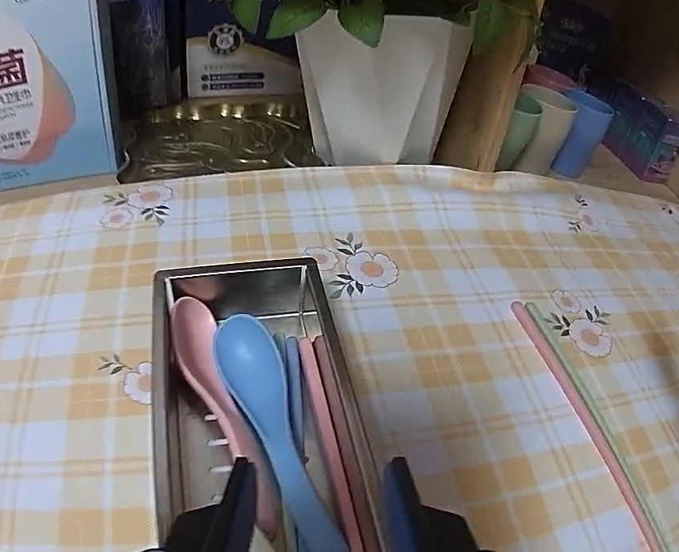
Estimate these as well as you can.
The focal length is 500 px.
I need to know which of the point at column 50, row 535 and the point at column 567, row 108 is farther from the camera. Probably the point at column 567, row 108.
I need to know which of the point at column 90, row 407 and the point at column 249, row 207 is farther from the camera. Probably the point at column 249, row 207.
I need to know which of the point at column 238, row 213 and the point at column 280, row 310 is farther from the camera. Probably the point at column 238, row 213.
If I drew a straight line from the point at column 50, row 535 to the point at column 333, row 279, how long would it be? 24.6 centimetres or so.
